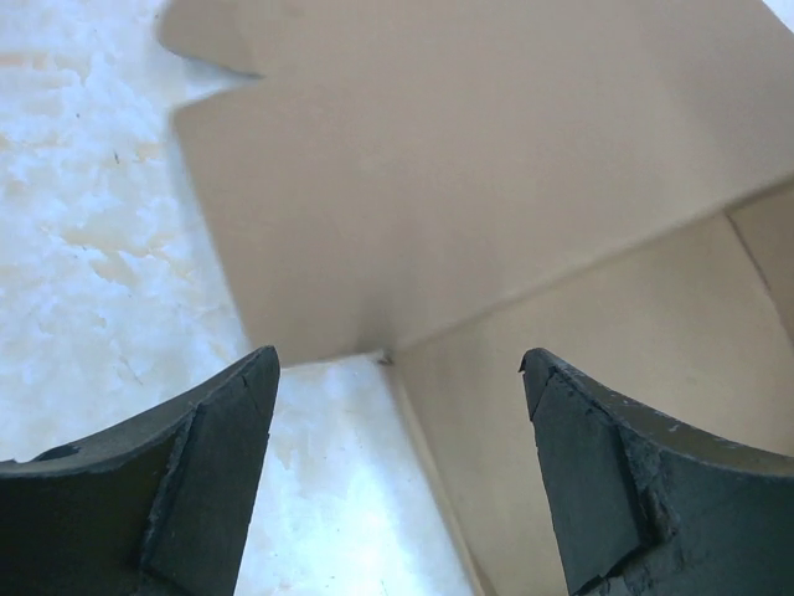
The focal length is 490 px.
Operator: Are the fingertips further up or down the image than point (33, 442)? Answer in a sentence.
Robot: In the image, the fingertips appear further up.
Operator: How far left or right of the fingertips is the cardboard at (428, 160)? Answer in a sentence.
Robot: The side-to-side move that centers the gripper on the cardboard at (428, 160) is 1.3 cm right.
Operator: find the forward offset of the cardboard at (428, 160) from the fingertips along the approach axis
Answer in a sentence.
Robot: The cardboard at (428, 160) lies ahead of the gripper tips, along the gripper axis, by 17.9 cm.
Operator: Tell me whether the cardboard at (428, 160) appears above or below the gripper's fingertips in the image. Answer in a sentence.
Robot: The cardboard at (428, 160) appears above the gripper's fingertips in the image.
